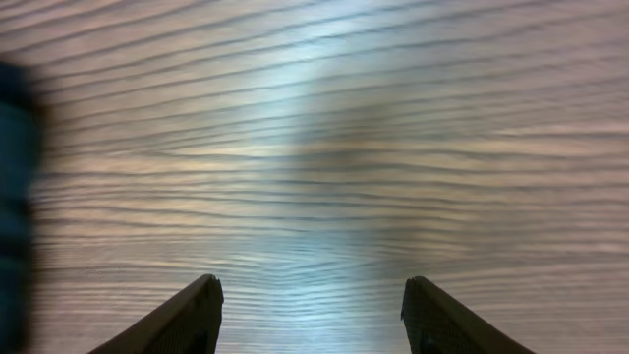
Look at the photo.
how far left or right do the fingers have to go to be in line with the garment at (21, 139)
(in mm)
left 169
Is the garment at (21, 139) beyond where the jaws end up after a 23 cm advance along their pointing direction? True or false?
false
